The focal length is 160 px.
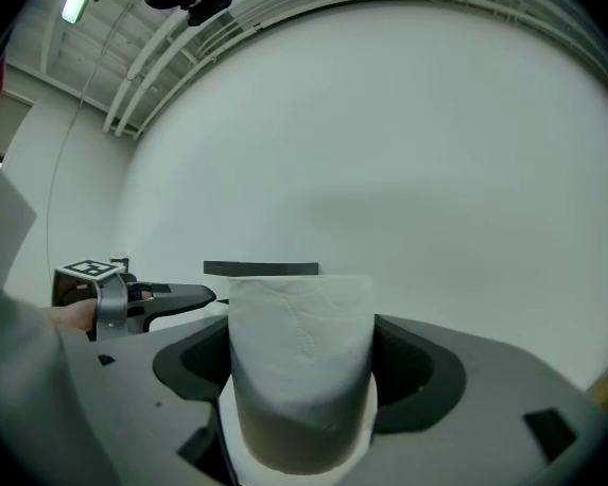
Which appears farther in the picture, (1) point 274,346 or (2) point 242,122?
(2) point 242,122

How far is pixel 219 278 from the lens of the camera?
33.7cm

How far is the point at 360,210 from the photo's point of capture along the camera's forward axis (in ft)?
0.767

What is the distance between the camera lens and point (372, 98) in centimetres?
24.0

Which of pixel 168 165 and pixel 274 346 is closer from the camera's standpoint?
pixel 274 346

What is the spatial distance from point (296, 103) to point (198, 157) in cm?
37.9

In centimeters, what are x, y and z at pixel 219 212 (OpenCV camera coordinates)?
(-20.7, -7.3, 35.9)

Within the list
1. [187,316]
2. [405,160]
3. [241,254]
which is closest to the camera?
[405,160]

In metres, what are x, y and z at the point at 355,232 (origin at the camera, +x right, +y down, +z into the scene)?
(0.078, -0.015, 0.233)

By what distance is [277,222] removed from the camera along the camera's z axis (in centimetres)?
28.9

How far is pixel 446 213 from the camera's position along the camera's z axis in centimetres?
18.4

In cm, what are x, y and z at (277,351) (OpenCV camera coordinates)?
(-1.4, 5.9, 7.8)

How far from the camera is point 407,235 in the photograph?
0.670ft

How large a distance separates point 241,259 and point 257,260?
42 mm

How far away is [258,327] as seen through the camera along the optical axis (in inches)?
3.14

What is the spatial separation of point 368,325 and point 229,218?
0.344 m

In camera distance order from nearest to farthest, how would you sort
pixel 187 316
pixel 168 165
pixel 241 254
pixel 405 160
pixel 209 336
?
pixel 209 336
pixel 405 160
pixel 241 254
pixel 187 316
pixel 168 165

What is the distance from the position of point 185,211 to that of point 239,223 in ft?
0.879

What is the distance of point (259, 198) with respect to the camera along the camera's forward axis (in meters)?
0.312

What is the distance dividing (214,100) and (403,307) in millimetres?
988

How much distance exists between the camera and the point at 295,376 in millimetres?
76

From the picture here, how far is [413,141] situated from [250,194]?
12.70 inches

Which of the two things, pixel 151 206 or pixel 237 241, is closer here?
pixel 237 241
